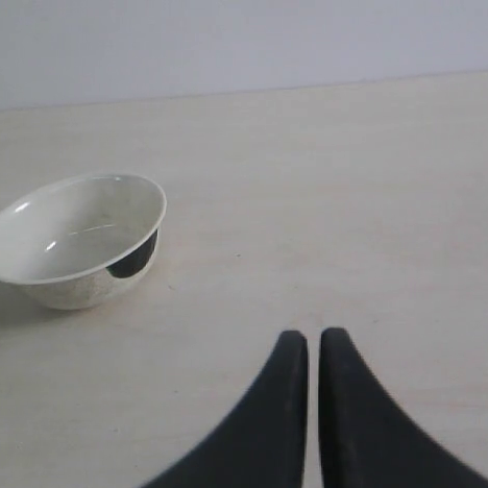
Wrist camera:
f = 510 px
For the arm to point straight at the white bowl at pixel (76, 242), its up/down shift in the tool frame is 3 inches down.
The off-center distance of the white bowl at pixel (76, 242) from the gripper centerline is 7 inches left.
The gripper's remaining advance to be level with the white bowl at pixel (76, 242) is 11 inches.
